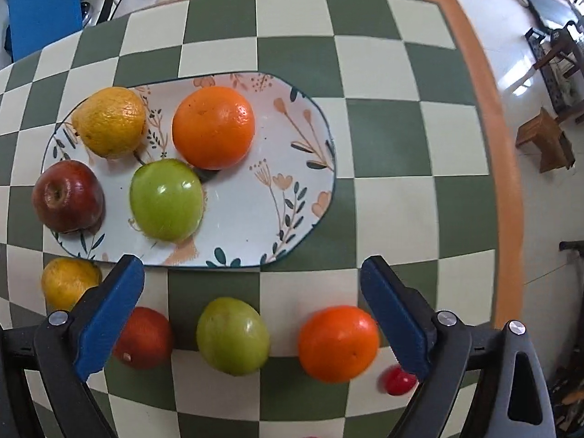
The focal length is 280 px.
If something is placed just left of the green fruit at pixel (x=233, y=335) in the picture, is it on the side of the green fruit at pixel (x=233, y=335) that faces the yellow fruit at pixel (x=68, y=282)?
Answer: yes
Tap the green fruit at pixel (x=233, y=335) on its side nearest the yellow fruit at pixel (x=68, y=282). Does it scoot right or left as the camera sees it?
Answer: right
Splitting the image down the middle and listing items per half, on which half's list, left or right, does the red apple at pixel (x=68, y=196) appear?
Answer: left
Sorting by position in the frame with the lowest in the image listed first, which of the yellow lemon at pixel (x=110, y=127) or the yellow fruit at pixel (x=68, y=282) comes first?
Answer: the yellow fruit
